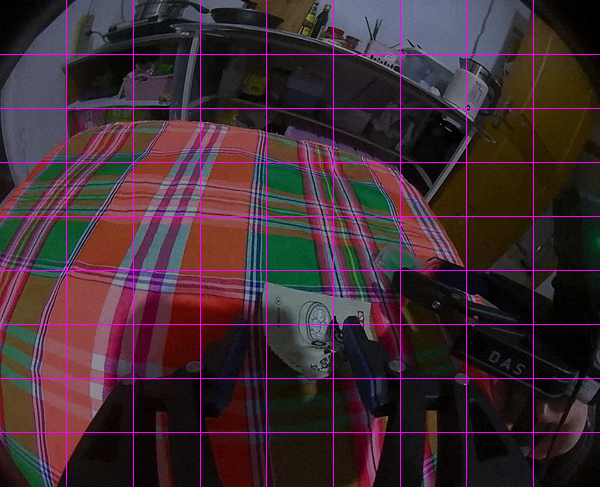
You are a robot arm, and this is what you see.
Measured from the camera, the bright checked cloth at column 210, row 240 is 5.9 inches away.
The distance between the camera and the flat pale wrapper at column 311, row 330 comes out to 4.6 inches.
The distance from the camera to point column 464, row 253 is 45.4 inches.
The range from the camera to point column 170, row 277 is 4.8 inches.
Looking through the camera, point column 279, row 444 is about 3.4 inches away.
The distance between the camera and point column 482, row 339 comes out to 2.9 inches.
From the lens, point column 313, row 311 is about 4.9 inches away.
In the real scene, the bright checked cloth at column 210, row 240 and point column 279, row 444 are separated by 5.2 inches, point to point.
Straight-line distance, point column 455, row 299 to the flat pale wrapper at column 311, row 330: 3.2 inches.
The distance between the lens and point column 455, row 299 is 4.1 inches.
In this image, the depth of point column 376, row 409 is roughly 2.4 inches.
